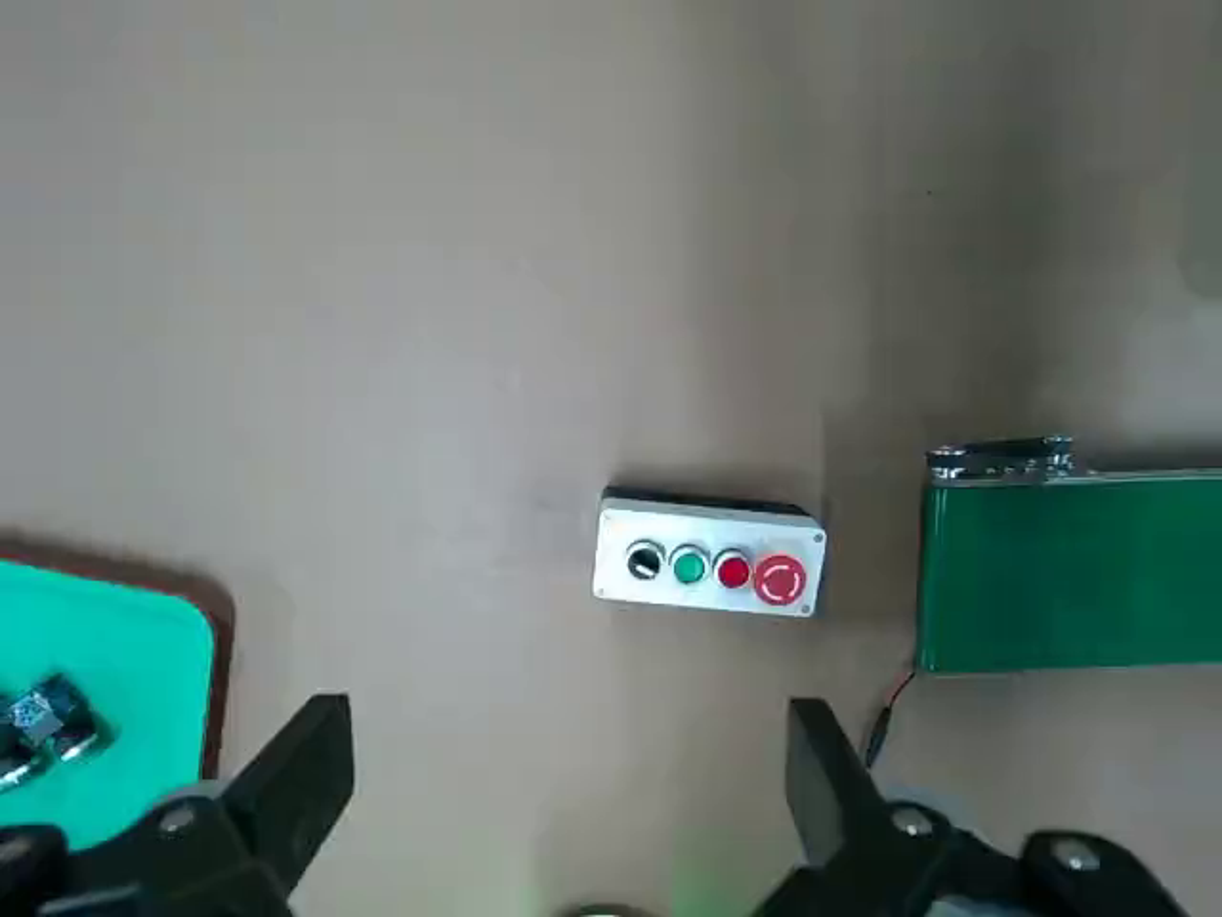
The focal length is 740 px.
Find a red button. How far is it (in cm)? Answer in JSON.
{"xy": [778, 574], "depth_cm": 54.1}
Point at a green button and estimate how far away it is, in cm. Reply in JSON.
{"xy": [690, 568], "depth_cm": 54.7}
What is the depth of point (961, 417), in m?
0.60
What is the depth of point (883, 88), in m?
0.54
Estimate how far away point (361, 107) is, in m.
0.55
